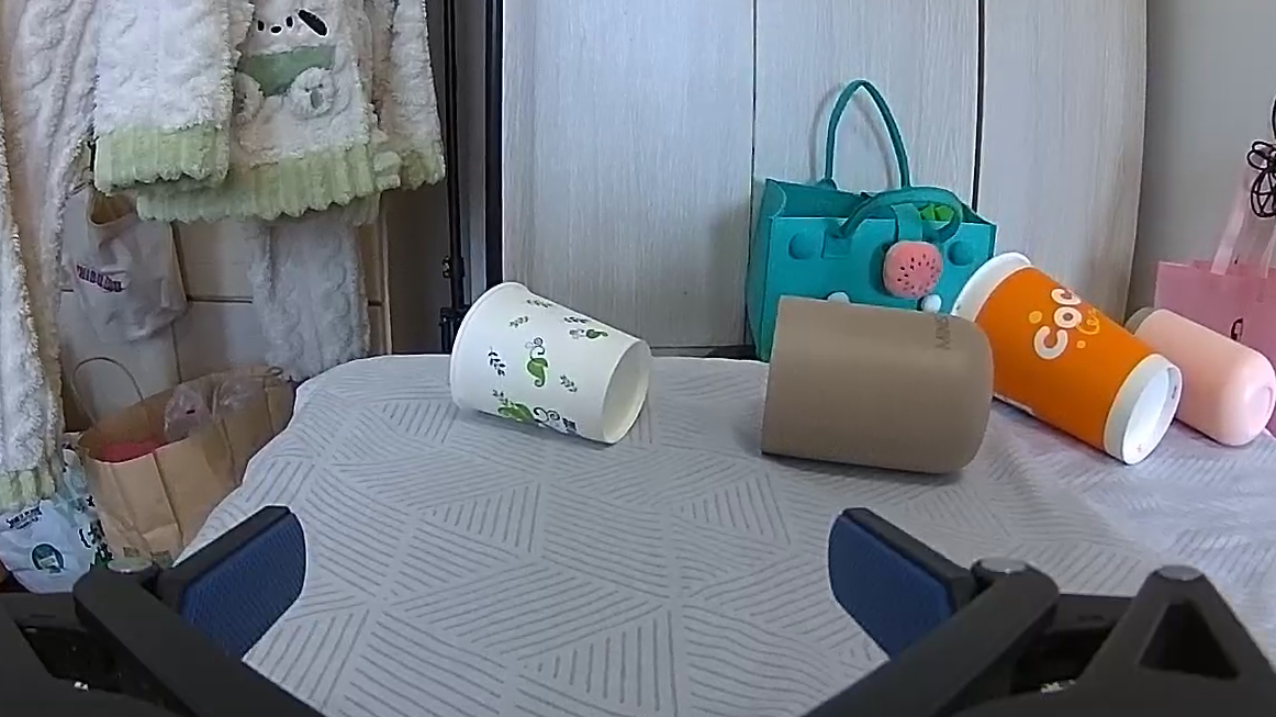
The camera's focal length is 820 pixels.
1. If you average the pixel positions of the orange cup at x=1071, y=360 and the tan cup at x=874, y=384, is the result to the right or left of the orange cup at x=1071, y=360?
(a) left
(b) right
(a)
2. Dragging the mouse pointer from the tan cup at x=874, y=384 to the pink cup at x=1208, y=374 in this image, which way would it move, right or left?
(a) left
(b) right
(b)
